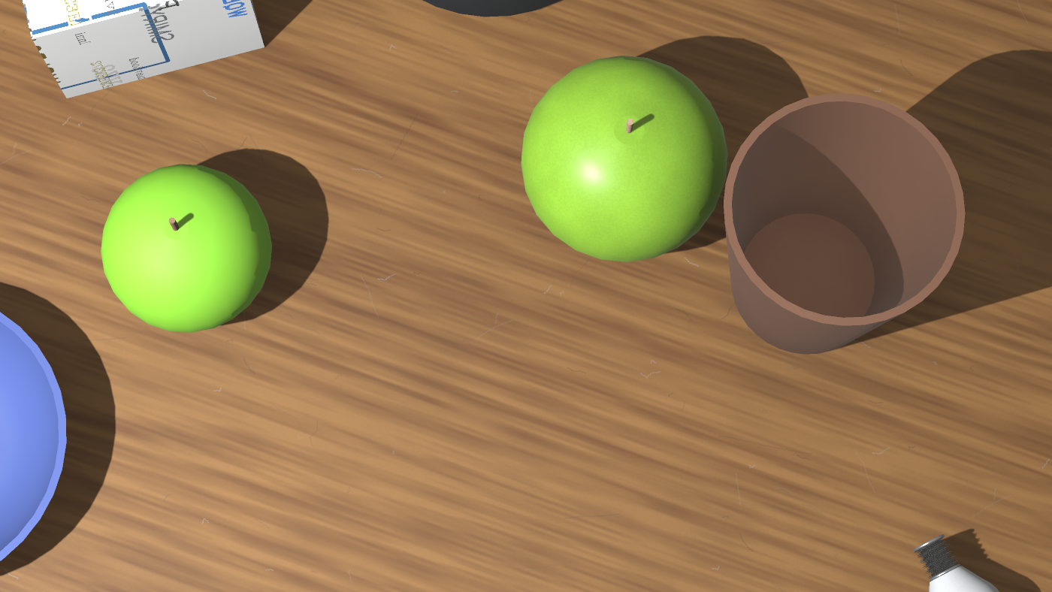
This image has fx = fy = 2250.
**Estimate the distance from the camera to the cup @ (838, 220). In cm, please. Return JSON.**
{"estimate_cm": 92.1}

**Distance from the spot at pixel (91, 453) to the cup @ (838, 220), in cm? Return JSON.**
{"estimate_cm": 31.6}

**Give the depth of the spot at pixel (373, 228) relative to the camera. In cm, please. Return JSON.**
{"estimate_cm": 92.4}

